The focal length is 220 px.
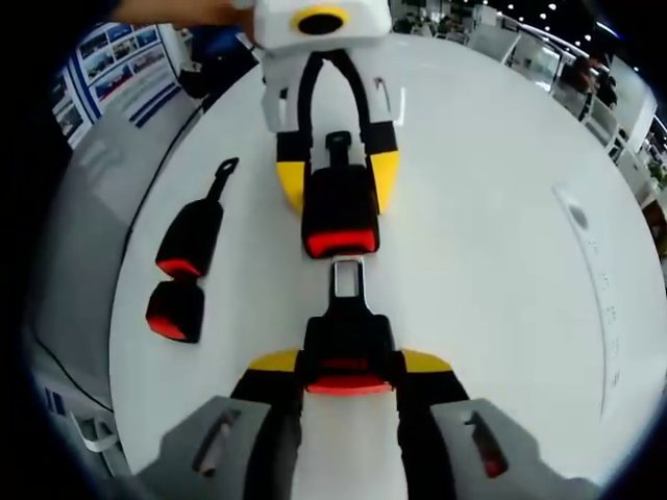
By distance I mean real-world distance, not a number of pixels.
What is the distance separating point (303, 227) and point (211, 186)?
155mm

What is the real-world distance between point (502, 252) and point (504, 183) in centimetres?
9.0

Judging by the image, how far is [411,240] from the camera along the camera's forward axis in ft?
0.524

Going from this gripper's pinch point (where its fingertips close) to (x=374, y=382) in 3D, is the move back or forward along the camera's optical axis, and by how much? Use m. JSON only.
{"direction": "back", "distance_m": 0.033}

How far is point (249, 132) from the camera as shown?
0.266m

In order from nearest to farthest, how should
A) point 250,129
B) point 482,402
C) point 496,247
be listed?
point 482,402
point 496,247
point 250,129

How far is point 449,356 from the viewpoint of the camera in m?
0.119

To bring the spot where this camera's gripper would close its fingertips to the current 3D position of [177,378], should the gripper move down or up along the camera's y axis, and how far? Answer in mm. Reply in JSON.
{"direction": "down", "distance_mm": 41}

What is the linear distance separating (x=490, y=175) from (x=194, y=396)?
34.3 cm

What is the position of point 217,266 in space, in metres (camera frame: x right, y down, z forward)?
(-0.108, 0.009, 0.167)

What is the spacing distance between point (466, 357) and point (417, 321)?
4.4 centimetres

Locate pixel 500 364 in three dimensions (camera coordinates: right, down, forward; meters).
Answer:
(0.109, 0.075, 0.109)

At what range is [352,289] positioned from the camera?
13.6cm

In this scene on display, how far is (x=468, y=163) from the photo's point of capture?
0.194m

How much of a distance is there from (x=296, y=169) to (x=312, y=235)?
52 millimetres

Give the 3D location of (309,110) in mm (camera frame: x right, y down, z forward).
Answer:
(-24, -102, 130)

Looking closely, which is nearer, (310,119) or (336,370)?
(336,370)

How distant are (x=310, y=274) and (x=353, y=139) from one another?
163 millimetres

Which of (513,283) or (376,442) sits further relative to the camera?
(513,283)

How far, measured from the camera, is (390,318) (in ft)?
0.446

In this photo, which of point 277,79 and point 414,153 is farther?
point 414,153

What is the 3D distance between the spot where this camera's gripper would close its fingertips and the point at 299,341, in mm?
34

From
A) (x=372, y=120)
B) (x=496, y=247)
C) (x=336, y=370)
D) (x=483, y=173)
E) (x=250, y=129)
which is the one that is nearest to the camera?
(x=336, y=370)

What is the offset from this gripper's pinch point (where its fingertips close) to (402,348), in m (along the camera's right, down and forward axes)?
(0.034, -0.004, 0.000)

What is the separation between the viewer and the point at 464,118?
240mm

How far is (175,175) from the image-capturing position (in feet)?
0.823

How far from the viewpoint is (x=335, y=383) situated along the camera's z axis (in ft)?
0.310
